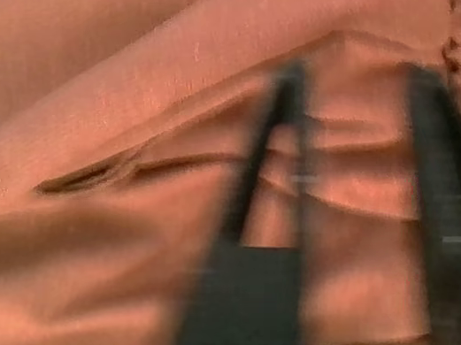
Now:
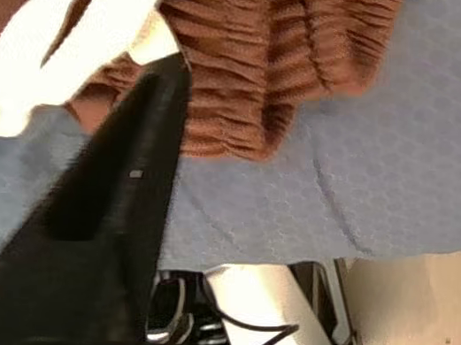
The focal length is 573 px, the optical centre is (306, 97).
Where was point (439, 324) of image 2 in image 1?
out of view
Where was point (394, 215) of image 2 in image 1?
out of view
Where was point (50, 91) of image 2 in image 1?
out of view
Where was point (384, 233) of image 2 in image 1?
out of view
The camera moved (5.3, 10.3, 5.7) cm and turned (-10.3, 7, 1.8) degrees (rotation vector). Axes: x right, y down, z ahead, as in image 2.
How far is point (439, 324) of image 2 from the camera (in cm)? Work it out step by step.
Match in image 1: out of view, so can't triangulate
Depth ≈ 95.6 cm
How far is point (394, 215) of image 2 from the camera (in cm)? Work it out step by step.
Match in image 1: out of view, so can't triangulate
Depth ≈ 22.6 cm
